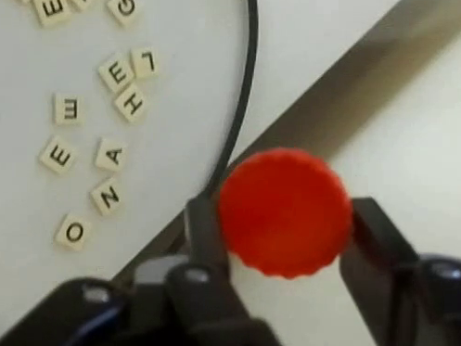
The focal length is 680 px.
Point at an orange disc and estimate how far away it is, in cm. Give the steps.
Location: (286, 218)
Edge pixels: (273, 149), (297, 275)
Span in pixels = sqrt((297 - 273)^2 + (275 - 149)^2) = 128 px
Actual span ≈ 2.9 cm
Distance = focal length * actual span / span in pixels = 680 * 2.9 / 128 = 15.4 cm
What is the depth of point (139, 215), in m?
0.44
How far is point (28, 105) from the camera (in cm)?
39.1
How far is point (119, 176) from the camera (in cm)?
42.9
